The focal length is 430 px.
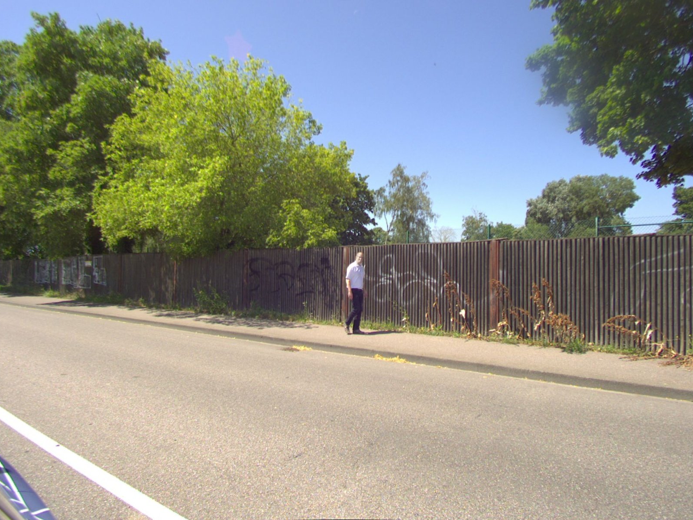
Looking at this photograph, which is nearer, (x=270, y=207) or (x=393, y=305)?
(x=393, y=305)

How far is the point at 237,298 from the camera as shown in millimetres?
14046

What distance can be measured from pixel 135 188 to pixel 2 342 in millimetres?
6294

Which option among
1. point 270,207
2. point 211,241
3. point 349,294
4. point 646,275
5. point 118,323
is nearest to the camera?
point 646,275

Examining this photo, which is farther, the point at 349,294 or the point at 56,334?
the point at 56,334

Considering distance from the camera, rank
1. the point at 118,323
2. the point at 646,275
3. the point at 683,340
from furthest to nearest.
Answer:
the point at 118,323 → the point at 646,275 → the point at 683,340

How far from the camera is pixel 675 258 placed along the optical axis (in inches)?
294

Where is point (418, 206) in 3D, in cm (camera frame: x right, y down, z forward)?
(1248, -911, 7516)

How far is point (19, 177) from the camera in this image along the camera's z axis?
19.4 meters

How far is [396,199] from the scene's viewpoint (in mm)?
74167

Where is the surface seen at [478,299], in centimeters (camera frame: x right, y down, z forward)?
(287, 84, 937)

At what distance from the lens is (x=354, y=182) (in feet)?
51.0

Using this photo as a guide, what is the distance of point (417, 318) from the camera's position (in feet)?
33.6

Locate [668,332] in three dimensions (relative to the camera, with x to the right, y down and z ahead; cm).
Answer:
(555, 121, 745)

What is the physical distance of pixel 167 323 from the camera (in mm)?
12368

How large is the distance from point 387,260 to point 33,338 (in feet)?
27.8

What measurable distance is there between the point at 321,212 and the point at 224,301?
443 centimetres

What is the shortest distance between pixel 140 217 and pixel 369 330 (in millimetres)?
8144

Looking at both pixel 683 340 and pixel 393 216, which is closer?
pixel 683 340

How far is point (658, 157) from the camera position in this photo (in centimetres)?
1561

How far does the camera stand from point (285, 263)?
508 inches

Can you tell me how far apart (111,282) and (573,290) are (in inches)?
714

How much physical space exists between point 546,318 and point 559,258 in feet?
4.21
